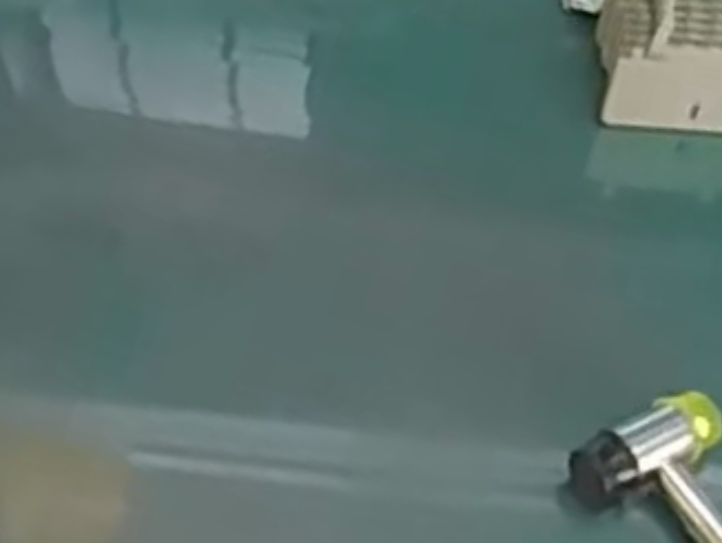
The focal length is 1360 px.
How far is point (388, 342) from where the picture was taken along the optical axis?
3.845 ft

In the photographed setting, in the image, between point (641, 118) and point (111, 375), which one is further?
point (111, 375)

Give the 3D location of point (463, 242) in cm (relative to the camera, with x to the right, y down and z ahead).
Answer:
(8.8, -2.5, 117.4)

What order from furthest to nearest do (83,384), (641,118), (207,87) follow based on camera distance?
(207,87), (83,384), (641,118)

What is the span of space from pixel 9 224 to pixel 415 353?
35.7 centimetres

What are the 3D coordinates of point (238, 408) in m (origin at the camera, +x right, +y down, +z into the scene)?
(-0.103, 0.115, 1.143)

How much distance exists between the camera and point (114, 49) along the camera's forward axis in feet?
4.214

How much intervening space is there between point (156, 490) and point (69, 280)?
0.190 metres

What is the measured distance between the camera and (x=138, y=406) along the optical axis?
44.22 inches

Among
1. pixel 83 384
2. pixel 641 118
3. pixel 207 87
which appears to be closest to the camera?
pixel 641 118

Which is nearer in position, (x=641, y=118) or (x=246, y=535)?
(x=641, y=118)

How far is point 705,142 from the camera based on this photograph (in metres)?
0.672

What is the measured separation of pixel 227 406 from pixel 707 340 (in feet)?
1.334

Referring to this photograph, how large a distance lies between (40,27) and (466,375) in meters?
0.516

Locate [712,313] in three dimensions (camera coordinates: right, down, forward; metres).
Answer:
(0.293, 0.035, 1.151)

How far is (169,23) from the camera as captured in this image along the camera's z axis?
127.8 cm

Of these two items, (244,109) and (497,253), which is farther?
(244,109)

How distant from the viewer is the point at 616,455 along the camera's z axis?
52.3cm

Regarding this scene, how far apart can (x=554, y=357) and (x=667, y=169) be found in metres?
0.501

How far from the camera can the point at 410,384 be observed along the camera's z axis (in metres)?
1.169

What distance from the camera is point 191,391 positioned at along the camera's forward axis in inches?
44.59

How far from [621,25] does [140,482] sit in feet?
2.078

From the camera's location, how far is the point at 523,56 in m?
1.158
